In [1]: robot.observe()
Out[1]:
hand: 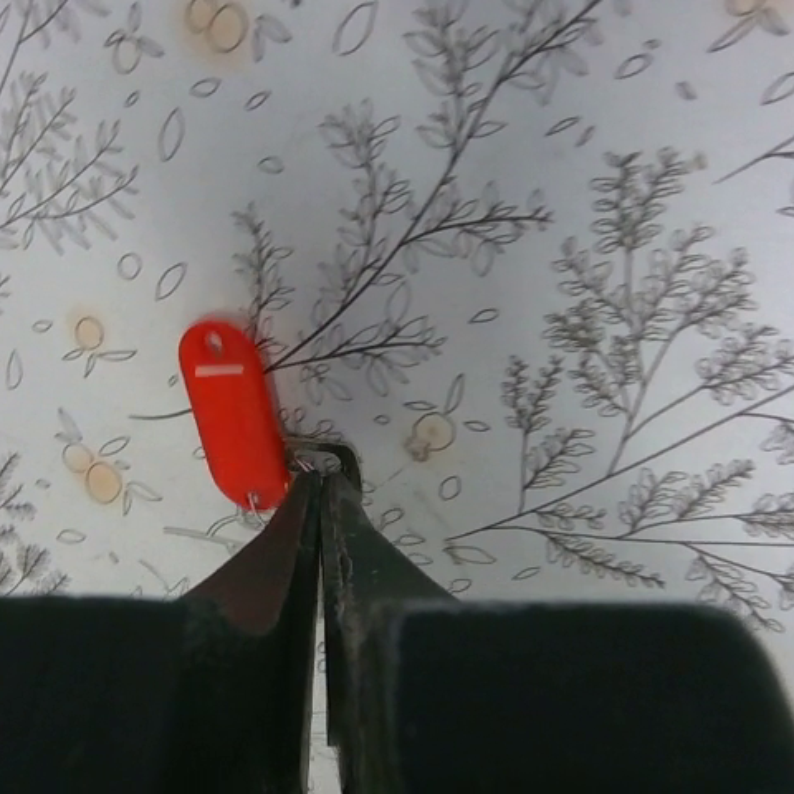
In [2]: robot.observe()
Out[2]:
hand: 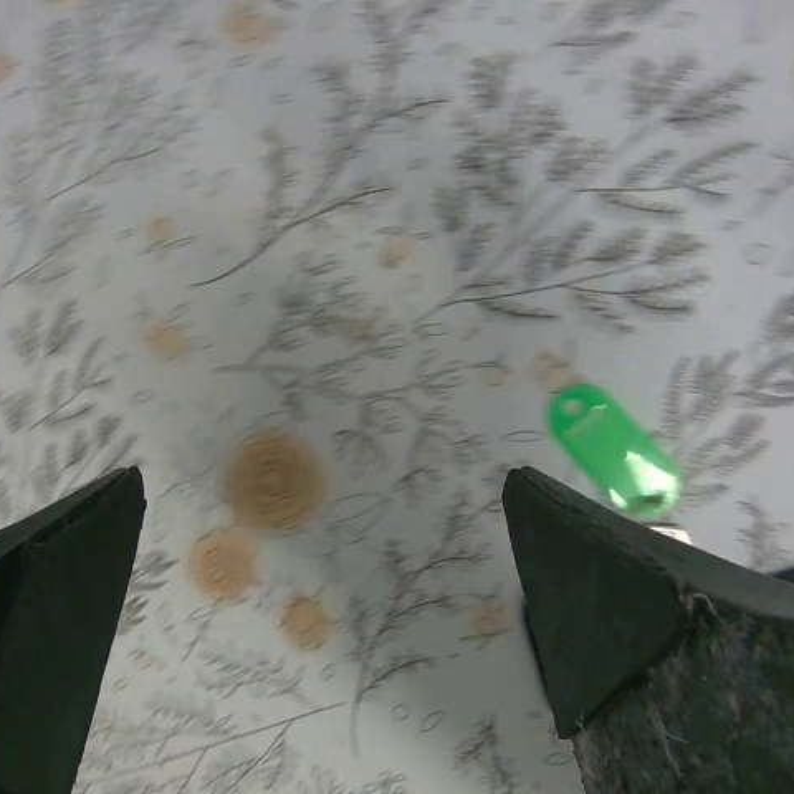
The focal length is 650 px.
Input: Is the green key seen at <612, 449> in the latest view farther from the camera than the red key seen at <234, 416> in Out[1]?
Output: yes
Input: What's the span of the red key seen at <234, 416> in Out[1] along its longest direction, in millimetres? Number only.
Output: 49
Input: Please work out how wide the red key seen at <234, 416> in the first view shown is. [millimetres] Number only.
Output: 19
